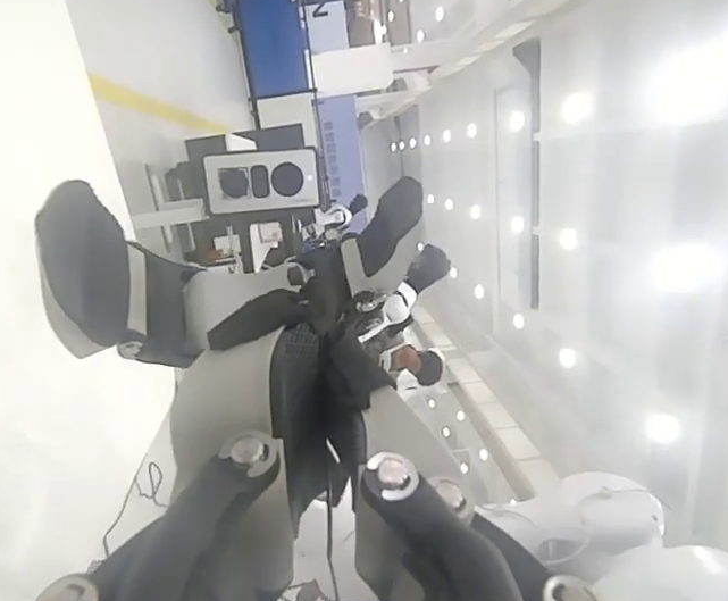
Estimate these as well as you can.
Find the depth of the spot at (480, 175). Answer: 675.6cm from the camera.
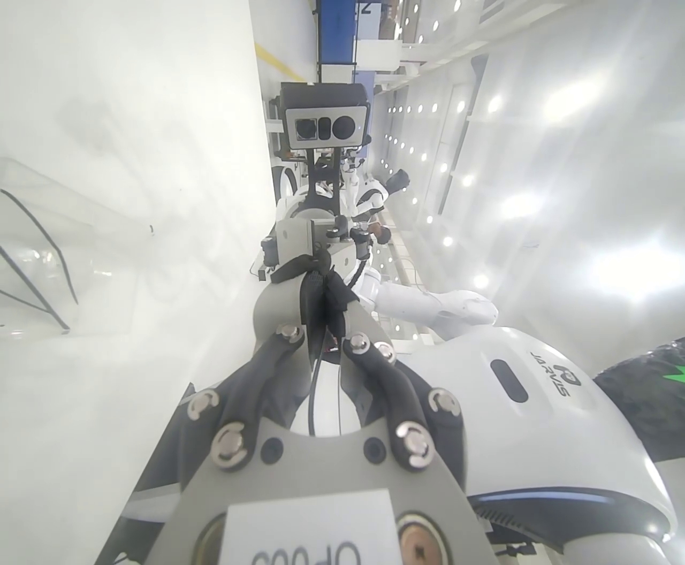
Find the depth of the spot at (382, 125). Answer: 589.9cm from the camera.
